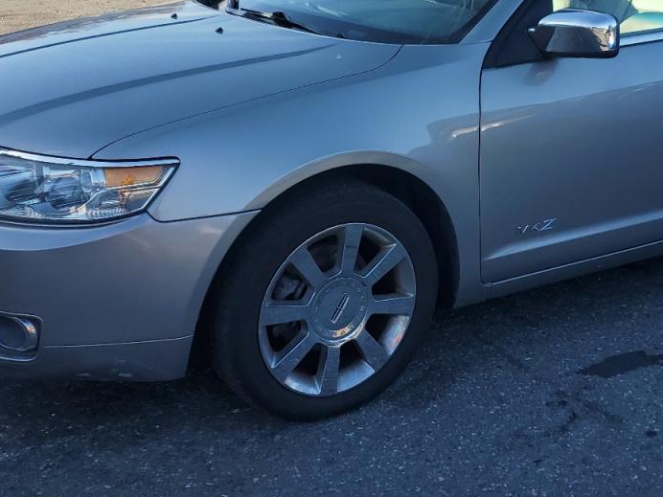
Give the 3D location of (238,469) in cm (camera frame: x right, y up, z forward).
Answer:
(-27, -63, 308)

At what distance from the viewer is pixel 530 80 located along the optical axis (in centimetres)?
342

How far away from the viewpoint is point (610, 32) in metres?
3.28

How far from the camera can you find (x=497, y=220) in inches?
137

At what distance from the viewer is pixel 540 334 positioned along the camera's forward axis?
3.92 m

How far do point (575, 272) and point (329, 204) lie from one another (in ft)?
3.88

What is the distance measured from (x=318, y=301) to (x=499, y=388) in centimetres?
76

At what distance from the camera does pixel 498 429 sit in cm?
327

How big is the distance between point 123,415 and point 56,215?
80 centimetres

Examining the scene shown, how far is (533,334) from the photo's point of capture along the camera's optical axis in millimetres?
3923

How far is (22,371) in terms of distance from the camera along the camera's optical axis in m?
2.99

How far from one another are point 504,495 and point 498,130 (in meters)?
1.16

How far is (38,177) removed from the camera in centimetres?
287

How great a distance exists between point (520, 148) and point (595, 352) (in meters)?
0.86

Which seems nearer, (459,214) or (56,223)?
(56,223)

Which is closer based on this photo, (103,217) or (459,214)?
(103,217)

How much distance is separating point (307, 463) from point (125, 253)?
2.70 ft

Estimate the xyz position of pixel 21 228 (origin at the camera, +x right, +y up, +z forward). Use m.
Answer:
(-0.83, 0.06, 2.86)

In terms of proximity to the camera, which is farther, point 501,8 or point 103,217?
point 501,8

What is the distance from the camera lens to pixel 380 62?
328 centimetres

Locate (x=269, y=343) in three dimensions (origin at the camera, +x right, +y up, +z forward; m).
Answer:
(-0.18, -0.28, 3.19)
